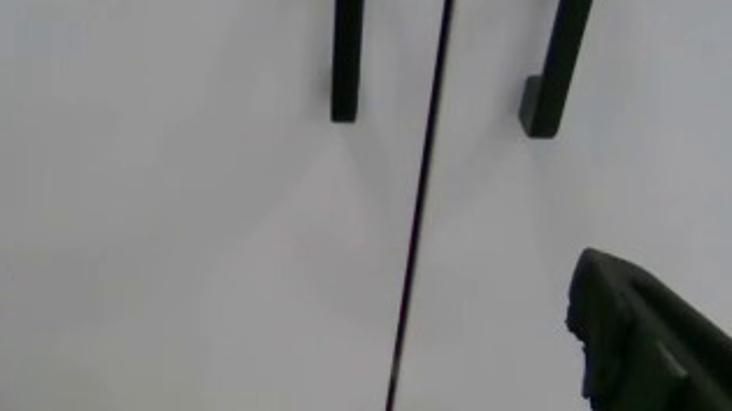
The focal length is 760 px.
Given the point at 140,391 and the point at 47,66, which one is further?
the point at 140,391

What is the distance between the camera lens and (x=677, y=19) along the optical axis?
356 mm

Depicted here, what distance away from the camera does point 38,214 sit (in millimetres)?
389

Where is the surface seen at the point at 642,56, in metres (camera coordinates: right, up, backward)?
(0.117, 0.063, -0.365)

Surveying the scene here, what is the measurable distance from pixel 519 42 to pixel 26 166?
0.800ft

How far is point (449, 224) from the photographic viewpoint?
41.1cm

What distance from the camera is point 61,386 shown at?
0.462 metres

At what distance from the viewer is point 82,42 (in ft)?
1.112

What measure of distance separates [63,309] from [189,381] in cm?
9.2

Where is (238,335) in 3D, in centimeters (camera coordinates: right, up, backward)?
(-7.7, -7.8, -44.5)

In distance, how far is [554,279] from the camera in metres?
0.433

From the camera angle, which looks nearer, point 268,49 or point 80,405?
point 268,49

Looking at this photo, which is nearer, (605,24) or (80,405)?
(605,24)

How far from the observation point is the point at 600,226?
0.415 metres

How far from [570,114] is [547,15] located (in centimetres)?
5.0

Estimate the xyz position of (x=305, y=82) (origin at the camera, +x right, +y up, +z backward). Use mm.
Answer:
(-29, 56, -358)

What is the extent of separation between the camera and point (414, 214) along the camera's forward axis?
0.406m

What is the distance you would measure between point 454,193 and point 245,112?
11.4cm

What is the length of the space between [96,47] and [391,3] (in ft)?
0.435

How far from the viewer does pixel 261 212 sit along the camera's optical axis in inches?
15.62
